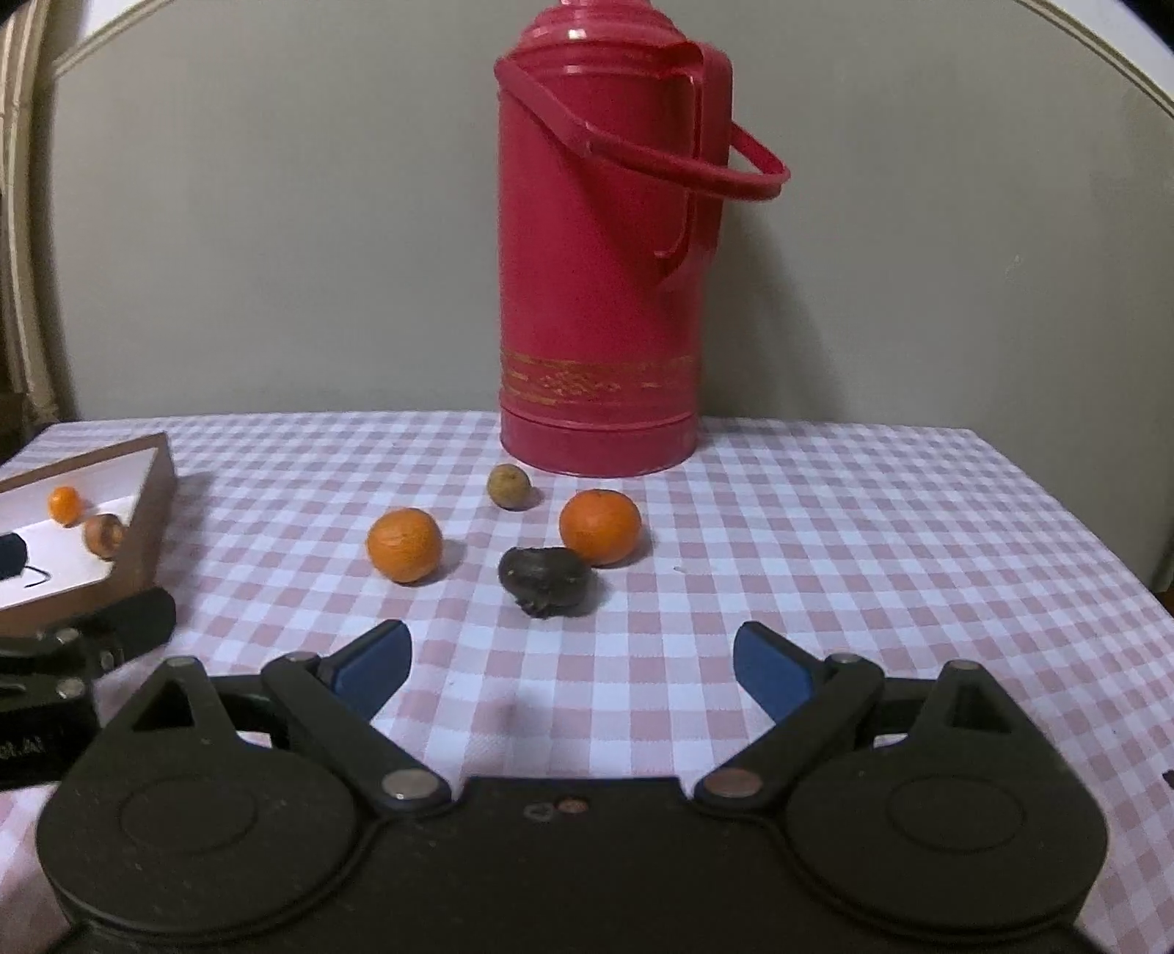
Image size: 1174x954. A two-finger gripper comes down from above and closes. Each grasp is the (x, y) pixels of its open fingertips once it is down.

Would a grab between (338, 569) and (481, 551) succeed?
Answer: Yes

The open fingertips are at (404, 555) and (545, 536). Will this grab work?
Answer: No

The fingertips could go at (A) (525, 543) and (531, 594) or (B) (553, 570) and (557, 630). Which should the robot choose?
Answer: B

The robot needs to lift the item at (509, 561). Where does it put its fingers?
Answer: [[481, 631], [604, 569]]

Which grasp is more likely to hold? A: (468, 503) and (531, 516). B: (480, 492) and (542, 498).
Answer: B

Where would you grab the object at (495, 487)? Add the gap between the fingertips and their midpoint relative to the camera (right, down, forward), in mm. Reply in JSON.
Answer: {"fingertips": [[479, 491], [542, 502]], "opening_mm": 42, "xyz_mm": [-38, -1, 332]}

